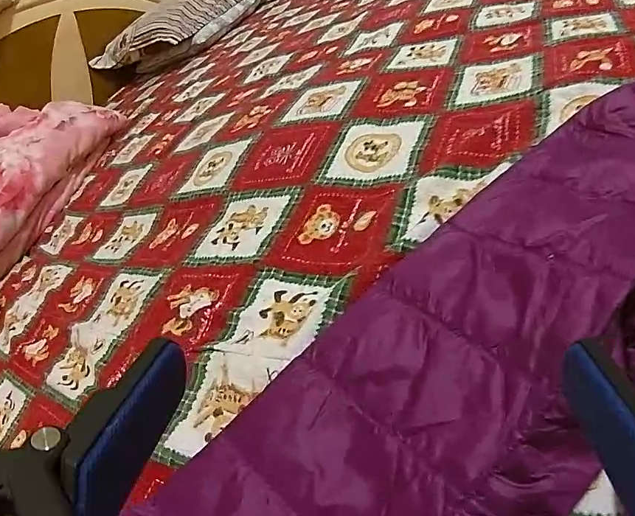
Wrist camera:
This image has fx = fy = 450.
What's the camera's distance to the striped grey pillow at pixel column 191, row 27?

~105.4 centimeters

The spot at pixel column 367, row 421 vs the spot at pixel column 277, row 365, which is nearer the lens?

the spot at pixel column 367, row 421

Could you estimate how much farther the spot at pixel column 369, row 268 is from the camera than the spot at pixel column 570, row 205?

~7.0 centimeters

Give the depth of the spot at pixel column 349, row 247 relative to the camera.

~31.6 centimeters

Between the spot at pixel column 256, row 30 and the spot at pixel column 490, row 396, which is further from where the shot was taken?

the spot at pixel column 256, row 30

